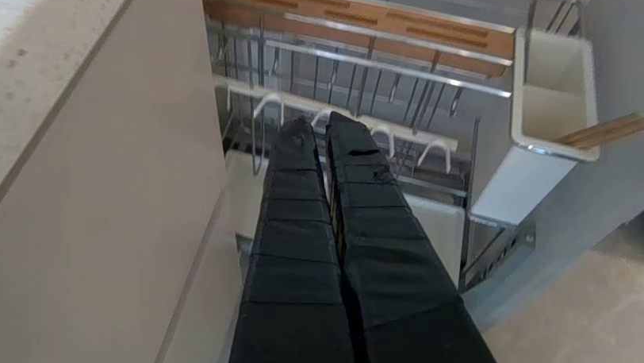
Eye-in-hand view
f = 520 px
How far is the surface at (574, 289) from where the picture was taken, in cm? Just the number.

98.0

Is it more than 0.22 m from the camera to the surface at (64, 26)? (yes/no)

no

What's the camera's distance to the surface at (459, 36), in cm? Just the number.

56.1

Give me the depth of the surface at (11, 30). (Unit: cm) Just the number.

15.2

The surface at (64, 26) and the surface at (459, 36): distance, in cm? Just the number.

46.5

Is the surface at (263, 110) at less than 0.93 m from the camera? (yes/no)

yes

